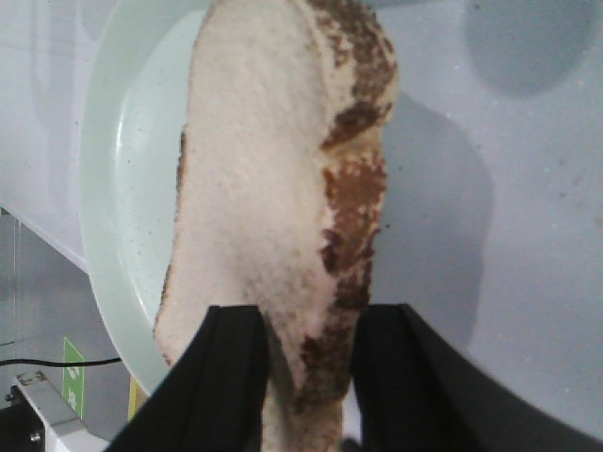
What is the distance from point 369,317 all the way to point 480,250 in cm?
4.4

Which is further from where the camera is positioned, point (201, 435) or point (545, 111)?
point (545, 111)

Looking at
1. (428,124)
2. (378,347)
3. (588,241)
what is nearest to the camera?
(378,347)

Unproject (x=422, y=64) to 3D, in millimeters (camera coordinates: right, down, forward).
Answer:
(36, -43, 135)

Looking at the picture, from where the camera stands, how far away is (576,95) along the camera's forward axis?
10.9cm

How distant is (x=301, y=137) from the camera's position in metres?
0.110

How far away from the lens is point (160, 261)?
23.0 cm

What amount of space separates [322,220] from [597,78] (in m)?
0.072

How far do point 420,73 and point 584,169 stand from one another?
51mm

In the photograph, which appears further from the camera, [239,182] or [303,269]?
[239,182]

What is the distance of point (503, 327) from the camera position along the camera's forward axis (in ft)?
0.405

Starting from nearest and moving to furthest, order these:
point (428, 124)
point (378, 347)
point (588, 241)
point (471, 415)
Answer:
point (471, 415)
point (378, 347)
point (588, 241)
point (428, 124)

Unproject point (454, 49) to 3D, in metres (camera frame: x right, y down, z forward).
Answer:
(0.043, -0.046, 0.128)

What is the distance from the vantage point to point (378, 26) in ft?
0.348

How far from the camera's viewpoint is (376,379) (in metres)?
0.082

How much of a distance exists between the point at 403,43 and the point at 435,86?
1.7 cm

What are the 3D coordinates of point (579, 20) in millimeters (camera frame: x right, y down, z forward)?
(65, -45, 108)

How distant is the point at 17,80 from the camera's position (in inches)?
14.78

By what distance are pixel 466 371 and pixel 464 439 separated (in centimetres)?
1.4

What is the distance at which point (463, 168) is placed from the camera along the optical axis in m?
0.128

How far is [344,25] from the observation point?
102mm

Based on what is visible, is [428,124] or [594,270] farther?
[428,124]

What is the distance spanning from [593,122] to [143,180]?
0.642 ft
